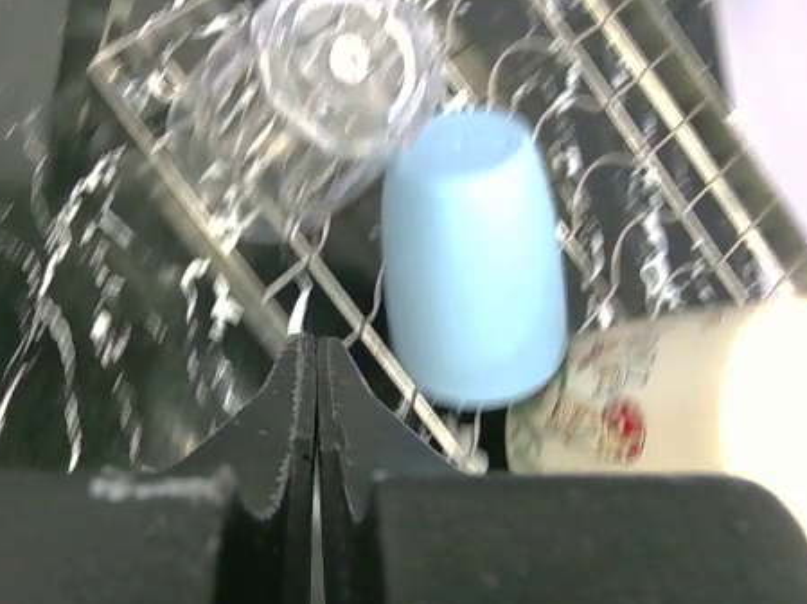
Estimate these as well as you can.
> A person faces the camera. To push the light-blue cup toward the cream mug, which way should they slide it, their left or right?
left
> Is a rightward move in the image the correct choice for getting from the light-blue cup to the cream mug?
yes
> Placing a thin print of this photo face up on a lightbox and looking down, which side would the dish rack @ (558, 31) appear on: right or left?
right
